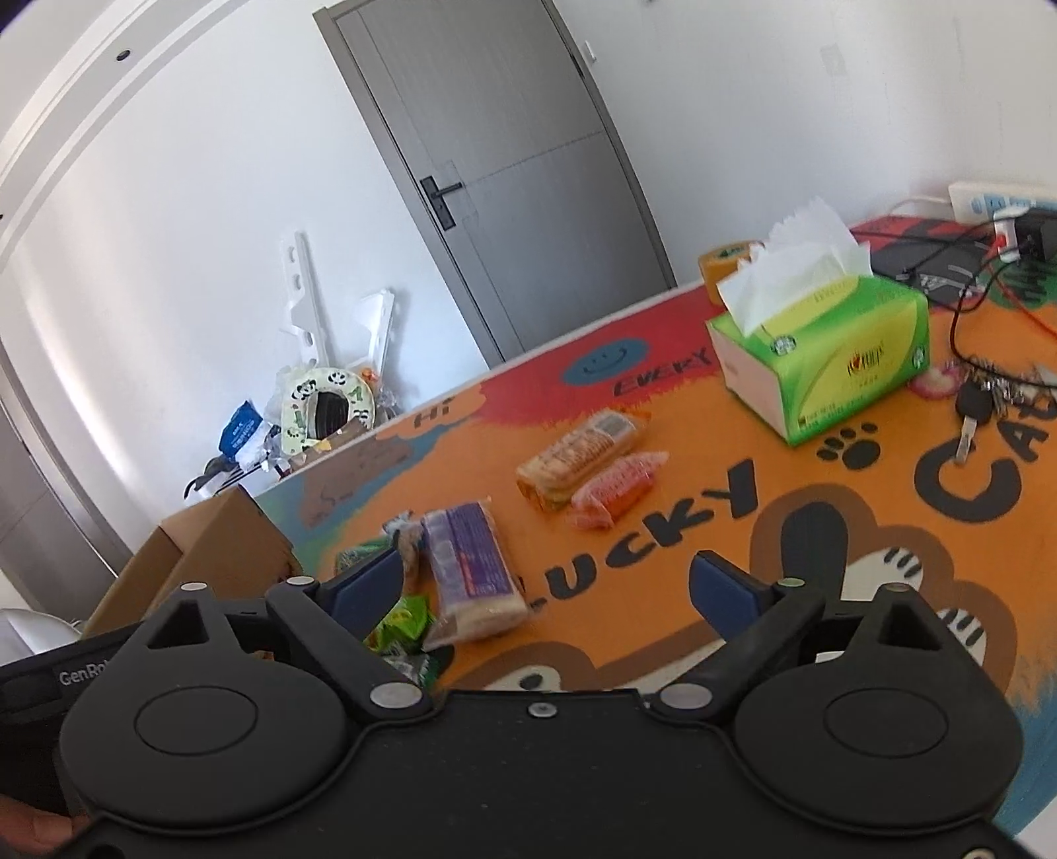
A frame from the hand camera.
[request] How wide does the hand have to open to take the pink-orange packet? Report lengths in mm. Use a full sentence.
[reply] Side to side, the width of the pink-orange packet is about 28 millimetres.
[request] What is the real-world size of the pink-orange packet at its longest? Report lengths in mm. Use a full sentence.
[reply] The physical length of the pink-orange packet comes to roughly 66 millimetres.
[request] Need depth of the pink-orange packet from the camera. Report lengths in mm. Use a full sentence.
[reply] The camera's distance to the pink-orange packet comes out to 290 millimetres.
